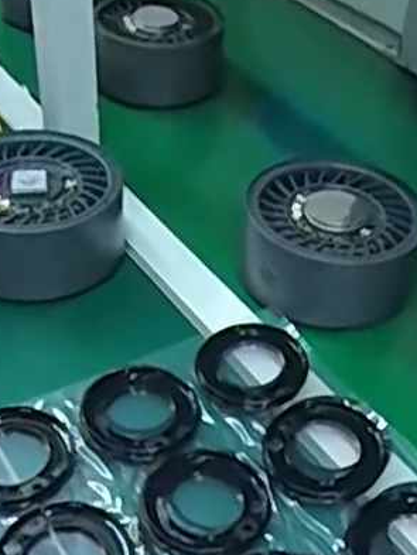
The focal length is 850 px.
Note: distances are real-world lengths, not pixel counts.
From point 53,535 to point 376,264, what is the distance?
0.997 ft

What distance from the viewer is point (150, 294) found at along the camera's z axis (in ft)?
2.32

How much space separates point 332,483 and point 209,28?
0.56 m

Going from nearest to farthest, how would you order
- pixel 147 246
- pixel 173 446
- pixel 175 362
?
pixel 173 446
pixel 175 362
pixel 147 246

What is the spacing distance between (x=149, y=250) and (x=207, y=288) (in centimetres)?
6.0

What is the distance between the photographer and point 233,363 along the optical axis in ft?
2.01

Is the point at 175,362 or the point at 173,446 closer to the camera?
the point at 173,446

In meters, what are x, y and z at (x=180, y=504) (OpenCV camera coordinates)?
(-0.017, 0.139, 0.508)

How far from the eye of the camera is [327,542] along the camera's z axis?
495 millimetres

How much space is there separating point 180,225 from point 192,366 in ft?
1.70

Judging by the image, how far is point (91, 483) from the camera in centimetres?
51.7

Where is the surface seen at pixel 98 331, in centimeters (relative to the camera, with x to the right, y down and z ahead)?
(-8.8, 4.4, 68.4)

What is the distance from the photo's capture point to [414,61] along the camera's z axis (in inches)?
40.24

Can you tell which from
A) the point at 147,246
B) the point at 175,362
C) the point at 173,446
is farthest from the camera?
the point at 147,246

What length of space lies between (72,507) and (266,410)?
0.15 metres

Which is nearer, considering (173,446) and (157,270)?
(173,446)

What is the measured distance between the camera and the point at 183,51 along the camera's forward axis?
927 millimetres

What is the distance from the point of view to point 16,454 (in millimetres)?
530

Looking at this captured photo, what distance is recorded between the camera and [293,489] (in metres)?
0.53

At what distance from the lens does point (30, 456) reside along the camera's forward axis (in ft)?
1.73

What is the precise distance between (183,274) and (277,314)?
0.11 metres

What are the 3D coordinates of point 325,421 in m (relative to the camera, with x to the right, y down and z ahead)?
(0.079, 0.097, 0.563)
